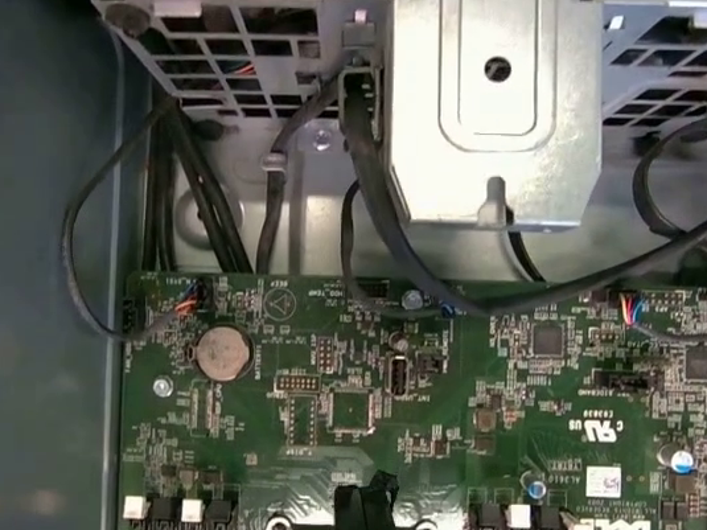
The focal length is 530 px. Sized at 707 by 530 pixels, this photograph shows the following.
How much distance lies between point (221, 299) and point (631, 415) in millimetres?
163

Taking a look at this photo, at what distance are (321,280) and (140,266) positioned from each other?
0.247 feet

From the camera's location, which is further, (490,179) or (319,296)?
(319,296)

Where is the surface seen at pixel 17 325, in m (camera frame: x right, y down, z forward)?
(-0.090, 0.016, 0.135)

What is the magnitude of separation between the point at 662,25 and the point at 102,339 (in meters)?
0.197

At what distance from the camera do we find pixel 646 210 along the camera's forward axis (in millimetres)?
193

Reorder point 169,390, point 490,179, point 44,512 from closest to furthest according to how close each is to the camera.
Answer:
point 490,179 < point 44,512 < point 169,390

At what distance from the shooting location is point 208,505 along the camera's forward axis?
191 mm

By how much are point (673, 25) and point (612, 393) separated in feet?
0.417

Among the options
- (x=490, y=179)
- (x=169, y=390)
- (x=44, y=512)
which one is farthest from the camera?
(x=169, y=390)

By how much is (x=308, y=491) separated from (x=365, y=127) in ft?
0.449

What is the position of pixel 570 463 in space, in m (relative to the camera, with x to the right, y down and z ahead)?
(0.082, 0.076, 0.198)

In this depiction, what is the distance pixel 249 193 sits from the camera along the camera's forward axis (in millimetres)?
221

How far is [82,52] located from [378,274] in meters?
0.130

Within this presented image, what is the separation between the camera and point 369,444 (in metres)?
0.197

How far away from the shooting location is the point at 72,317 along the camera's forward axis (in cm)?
16.4

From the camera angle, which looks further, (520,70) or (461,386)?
(461,386)

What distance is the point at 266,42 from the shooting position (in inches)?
5.93

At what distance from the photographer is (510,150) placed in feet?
0.402

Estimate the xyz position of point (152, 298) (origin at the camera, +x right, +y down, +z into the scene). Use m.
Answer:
(-0.078, 0.013, 0.198)

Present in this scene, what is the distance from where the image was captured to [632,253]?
21.9cm

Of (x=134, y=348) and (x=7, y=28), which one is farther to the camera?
(x=134, y=348)

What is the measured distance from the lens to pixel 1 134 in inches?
5.00
